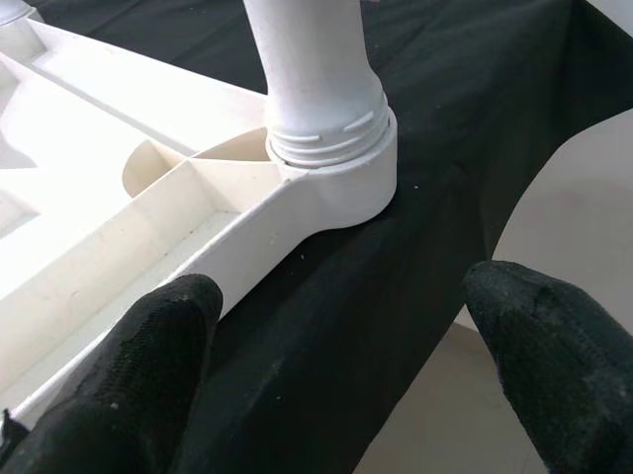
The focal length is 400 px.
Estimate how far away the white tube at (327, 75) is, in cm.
17.5
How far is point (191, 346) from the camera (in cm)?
8.0
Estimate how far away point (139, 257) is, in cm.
21.5
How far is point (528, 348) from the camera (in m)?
0.076
